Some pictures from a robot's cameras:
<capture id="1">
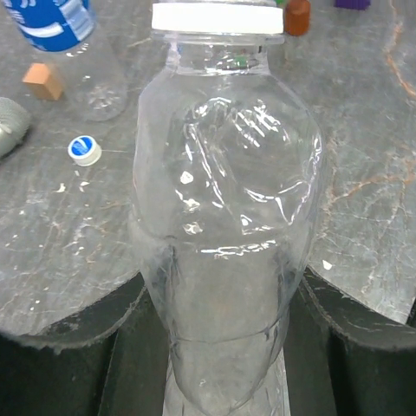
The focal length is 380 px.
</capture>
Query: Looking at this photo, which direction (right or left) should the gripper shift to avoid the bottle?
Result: Right
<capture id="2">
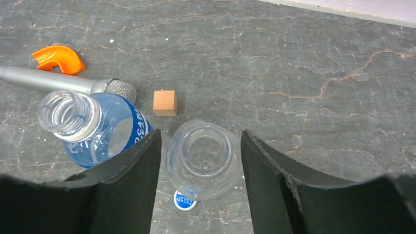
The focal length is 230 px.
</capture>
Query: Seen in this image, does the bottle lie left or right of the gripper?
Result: Left
